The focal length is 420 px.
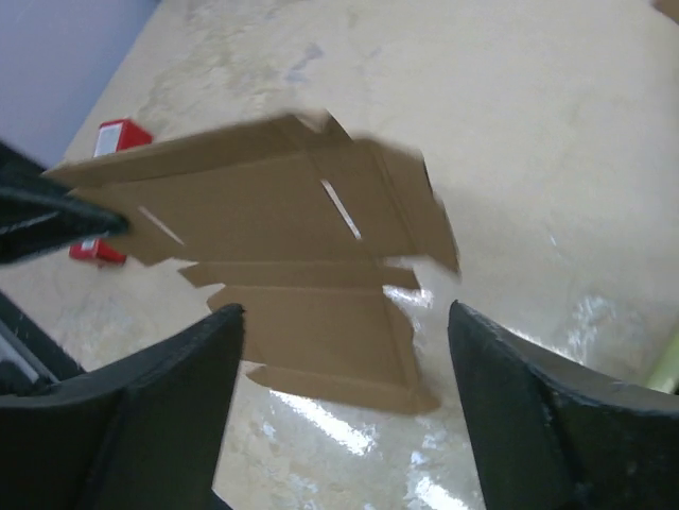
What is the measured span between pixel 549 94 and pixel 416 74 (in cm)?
13.2

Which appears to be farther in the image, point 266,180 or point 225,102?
point 225,102

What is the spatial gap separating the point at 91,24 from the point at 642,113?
2.419 ft

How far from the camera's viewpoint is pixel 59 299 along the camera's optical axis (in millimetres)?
531

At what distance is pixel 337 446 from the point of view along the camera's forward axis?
1.126ft

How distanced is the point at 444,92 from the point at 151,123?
40.2cm

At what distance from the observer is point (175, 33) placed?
0.62 metres

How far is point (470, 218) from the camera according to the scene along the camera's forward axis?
36.1cm

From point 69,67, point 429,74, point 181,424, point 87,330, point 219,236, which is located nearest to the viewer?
point 181,424

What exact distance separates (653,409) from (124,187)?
0.806 feet

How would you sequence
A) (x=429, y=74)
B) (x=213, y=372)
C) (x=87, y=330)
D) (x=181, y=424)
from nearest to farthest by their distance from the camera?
(x=181, y=424) < (x=213, y=372) < (x=429, y=74) < (x=87, y=330)

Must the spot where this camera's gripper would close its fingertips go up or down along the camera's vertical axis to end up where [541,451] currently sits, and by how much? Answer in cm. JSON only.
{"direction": "down", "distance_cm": 1.8}

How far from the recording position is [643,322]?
290 millimetres

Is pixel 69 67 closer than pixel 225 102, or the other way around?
pixel 225 102

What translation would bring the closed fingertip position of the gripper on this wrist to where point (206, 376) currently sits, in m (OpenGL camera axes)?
(-0.036, -0.013, 0.039)

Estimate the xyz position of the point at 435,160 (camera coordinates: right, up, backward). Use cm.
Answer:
(8.2, 9.4, -39.1)

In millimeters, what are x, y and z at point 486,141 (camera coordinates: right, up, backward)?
(126, 109, -378)

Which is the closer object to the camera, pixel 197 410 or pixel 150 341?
pixel 197 410

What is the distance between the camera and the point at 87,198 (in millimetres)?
246

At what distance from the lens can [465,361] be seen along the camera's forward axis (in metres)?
0.13

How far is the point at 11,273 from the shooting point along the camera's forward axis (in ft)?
1.93

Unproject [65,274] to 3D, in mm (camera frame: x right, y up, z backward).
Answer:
(-371, -17, -542)

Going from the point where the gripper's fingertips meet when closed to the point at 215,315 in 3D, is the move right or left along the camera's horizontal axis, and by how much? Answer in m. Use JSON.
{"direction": "left", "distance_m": 0.039}

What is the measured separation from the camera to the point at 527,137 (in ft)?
1.20

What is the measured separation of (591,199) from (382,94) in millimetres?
230

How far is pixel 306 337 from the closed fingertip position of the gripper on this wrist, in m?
0.16

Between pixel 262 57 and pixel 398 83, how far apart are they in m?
0.20
